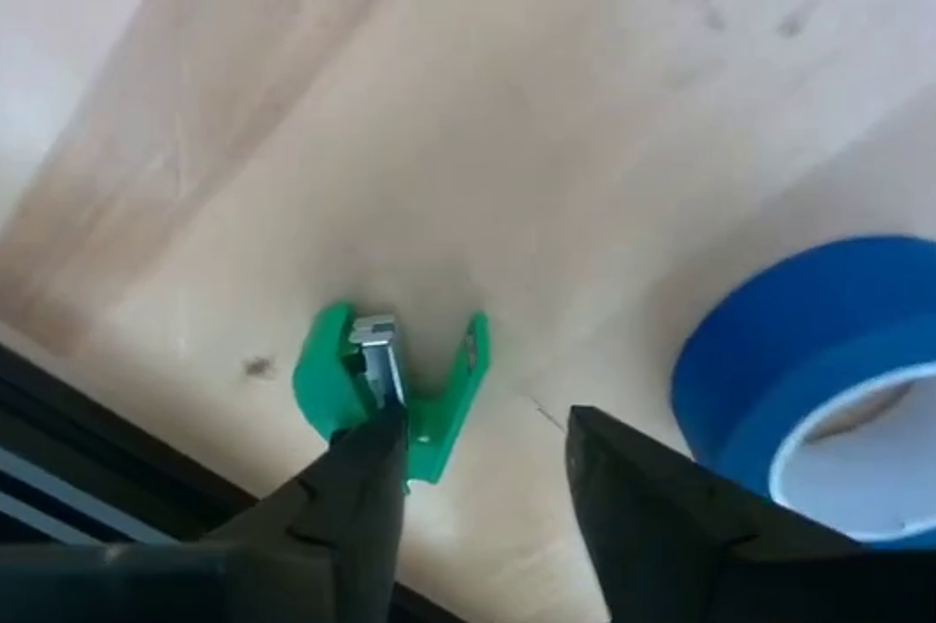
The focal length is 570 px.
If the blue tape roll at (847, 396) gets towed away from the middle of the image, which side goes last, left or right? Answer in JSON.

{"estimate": "left"}

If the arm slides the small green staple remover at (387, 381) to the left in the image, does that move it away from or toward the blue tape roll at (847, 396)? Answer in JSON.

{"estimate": "away from"}

